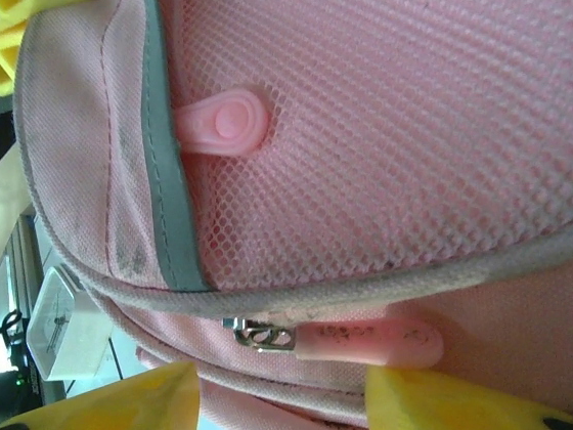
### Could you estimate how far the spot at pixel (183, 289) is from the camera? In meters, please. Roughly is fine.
0.09 meters.

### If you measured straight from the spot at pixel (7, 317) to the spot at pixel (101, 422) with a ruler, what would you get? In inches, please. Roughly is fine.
22 inches.

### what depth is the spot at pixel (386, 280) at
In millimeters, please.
74 millimeters.

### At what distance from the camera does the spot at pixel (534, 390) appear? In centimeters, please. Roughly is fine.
8 centimeters.

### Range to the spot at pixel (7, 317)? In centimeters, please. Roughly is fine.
50 centimeters.

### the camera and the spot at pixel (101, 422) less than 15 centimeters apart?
Yep.

